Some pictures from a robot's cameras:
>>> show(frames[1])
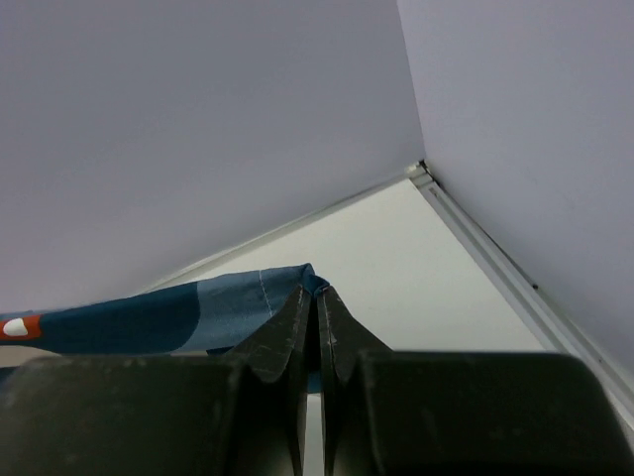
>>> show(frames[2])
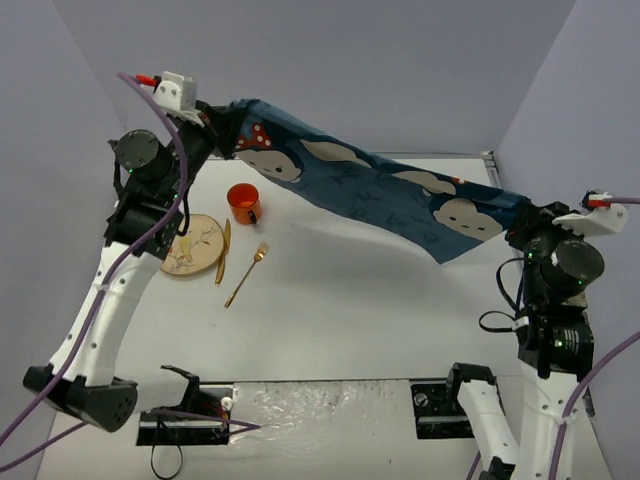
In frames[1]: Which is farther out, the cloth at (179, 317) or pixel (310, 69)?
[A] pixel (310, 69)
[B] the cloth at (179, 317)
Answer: A
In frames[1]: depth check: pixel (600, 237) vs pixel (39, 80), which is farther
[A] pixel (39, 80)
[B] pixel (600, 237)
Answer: A
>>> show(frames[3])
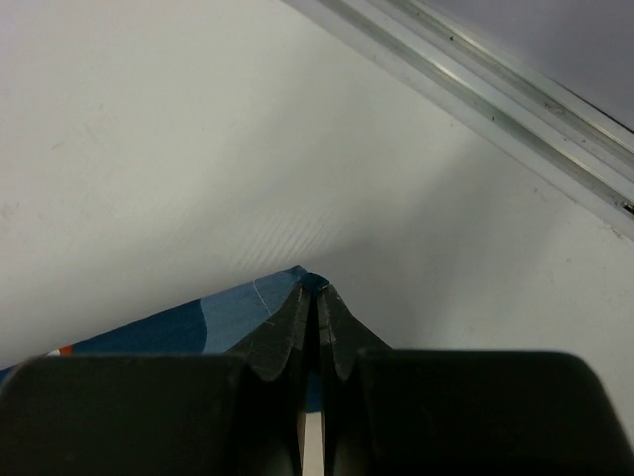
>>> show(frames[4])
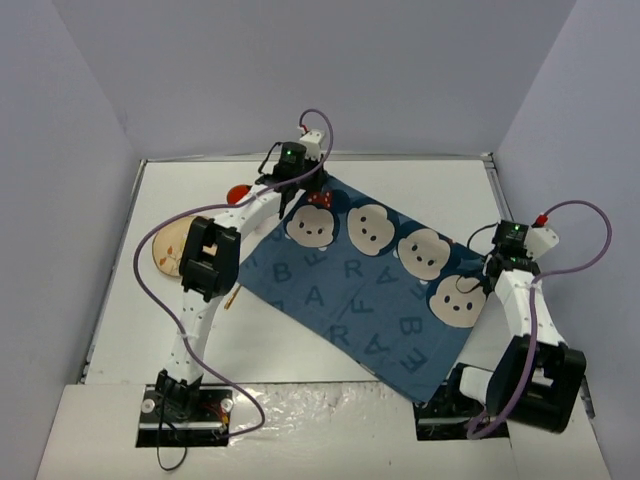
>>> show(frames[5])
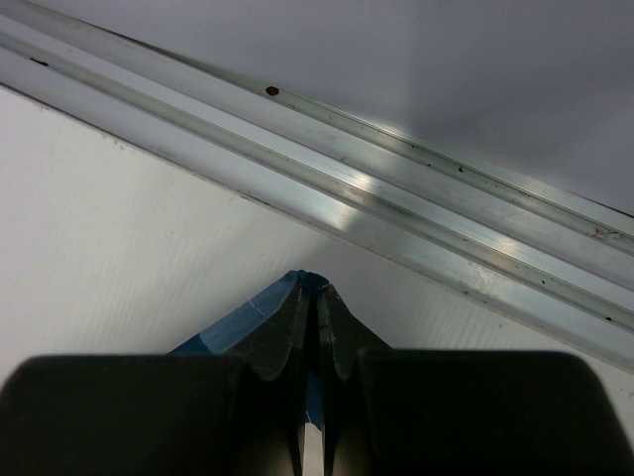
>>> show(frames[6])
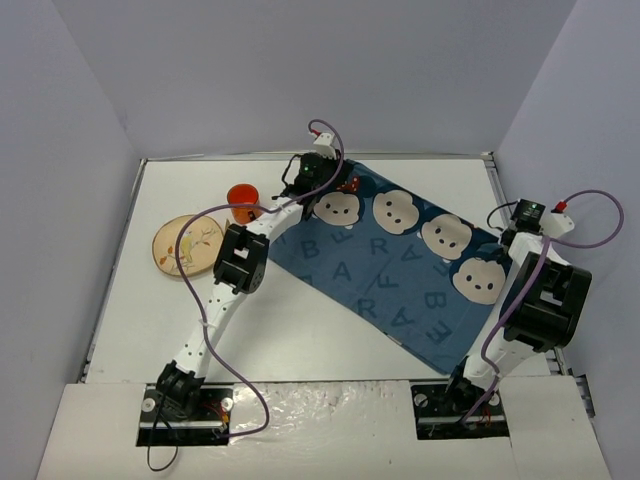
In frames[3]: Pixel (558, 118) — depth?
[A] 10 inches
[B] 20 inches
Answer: A
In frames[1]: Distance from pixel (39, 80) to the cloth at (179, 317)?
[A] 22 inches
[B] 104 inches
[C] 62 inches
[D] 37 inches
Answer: A
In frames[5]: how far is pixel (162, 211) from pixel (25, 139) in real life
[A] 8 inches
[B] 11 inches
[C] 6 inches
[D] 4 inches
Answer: D
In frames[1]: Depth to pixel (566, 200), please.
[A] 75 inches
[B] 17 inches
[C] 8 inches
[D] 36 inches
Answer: B
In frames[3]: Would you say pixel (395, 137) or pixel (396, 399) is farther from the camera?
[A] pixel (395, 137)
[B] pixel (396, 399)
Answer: A
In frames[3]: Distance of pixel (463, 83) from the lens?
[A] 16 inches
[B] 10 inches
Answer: B
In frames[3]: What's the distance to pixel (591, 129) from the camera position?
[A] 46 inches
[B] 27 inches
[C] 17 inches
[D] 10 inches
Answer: D
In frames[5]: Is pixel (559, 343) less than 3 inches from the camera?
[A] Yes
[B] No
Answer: B
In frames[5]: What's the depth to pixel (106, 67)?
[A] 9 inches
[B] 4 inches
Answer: A
